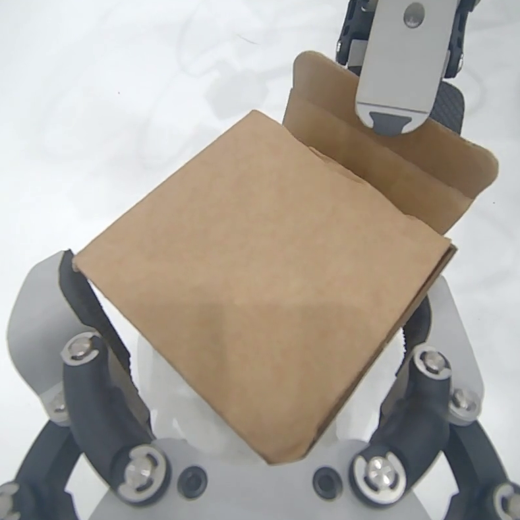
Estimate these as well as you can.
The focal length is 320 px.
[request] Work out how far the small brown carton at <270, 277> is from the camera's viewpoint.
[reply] 88 mm.
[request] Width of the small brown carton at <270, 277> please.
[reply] 99 mm.
